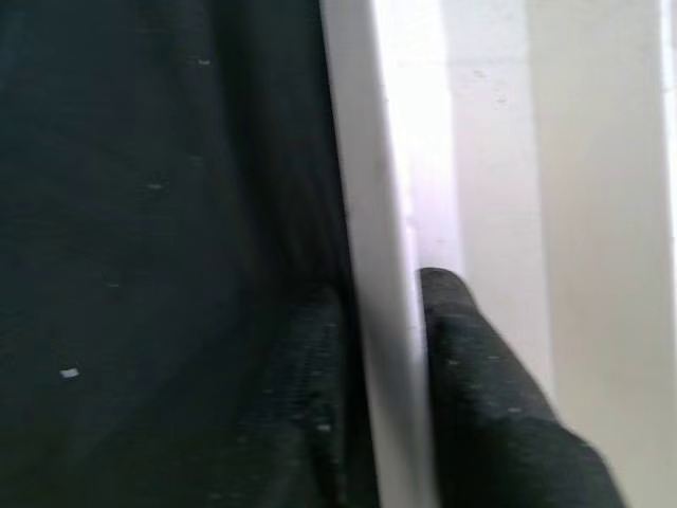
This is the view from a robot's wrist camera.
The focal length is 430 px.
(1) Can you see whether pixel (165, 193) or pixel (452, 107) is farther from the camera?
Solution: pixel (452, 107)
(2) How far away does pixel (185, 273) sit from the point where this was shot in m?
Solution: roughly 0.097 metres
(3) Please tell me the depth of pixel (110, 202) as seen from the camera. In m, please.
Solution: roughly 0.096 metres
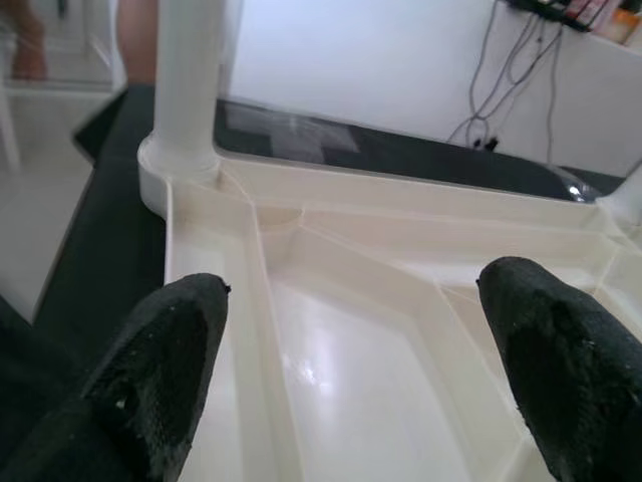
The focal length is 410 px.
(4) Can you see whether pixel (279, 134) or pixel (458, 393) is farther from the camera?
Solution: pixel (279, 134)
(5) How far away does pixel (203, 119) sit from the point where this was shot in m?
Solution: roughly 0.247 metres
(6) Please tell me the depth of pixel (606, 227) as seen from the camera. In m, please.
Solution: roughly 0.414 metres
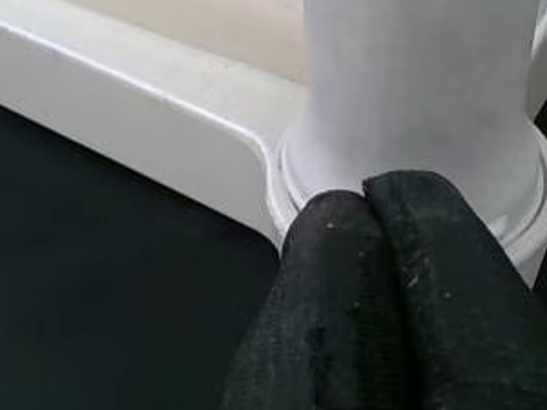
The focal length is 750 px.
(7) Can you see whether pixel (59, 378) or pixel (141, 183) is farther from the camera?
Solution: pixel (141, 183)
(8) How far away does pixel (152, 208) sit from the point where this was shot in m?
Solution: roughly 0.185 metres
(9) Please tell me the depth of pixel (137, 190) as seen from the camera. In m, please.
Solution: roughly 0.189 metres
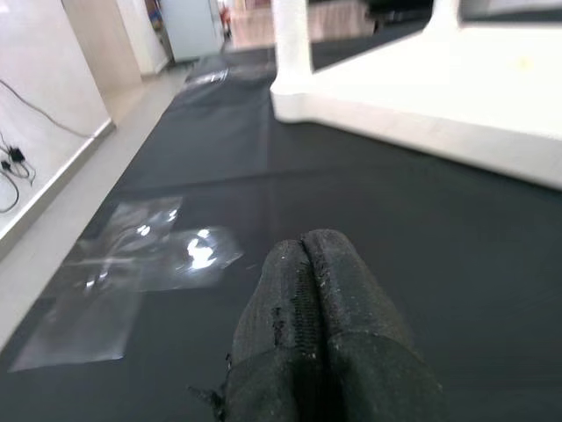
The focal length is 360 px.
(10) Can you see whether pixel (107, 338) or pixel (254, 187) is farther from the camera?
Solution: pixel (254, 187)
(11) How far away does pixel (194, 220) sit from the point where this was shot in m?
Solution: roughly 0.254 metres
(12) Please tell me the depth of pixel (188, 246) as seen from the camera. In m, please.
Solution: roughly 0.233 metres
